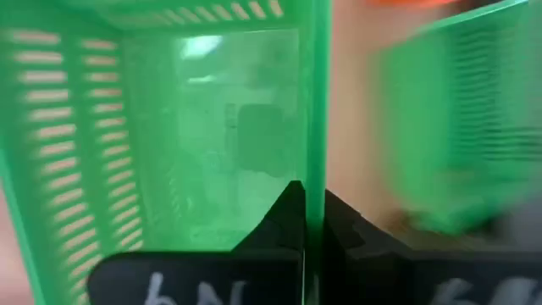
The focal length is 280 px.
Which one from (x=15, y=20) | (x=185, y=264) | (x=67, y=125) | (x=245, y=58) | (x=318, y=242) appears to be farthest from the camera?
(x=245, y=58)

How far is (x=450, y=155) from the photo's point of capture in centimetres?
26.2

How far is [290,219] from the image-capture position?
0.245ft

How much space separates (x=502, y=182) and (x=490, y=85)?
8.3 centimetres

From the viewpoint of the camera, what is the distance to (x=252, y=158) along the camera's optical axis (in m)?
0.196

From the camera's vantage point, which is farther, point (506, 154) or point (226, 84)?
point (506, 154)

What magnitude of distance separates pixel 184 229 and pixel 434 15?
0.268 metres

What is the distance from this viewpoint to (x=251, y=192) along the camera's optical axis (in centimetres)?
20.2

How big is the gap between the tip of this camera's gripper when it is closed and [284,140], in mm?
86

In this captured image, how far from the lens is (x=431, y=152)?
0.846 feet

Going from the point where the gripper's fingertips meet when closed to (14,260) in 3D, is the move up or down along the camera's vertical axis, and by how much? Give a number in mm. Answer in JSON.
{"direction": "down", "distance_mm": 50}

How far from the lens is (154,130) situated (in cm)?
19.0

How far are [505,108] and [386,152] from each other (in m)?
0.096

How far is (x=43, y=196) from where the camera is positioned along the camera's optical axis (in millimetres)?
133

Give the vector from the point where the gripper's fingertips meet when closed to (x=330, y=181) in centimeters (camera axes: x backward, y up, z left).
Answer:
(-12.8, -0.7, -4.1)

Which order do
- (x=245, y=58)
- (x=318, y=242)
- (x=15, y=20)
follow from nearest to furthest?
1. (x=318, y=242)
2. (x=15, y=20)
3. (x=245, y=58)

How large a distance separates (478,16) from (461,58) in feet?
0.140

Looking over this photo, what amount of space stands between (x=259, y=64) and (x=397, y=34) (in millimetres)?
125

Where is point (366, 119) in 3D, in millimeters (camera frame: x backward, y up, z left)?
(-233, 28, -81)

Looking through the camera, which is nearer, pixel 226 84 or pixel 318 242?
pixel 318 242

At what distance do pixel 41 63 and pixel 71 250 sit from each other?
0.098 meters

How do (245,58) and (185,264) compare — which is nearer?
(185,264)

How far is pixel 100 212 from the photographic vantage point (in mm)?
165

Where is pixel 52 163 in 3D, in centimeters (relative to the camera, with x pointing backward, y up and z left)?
(-13.8, -0.6, 11.1)

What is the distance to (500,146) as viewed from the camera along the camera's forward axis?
0.764ft

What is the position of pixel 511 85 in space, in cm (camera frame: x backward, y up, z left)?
(-21.0, 5.1, -18.6)

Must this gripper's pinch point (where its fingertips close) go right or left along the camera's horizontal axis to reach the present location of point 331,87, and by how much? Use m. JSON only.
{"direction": "right", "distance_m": 0.037}
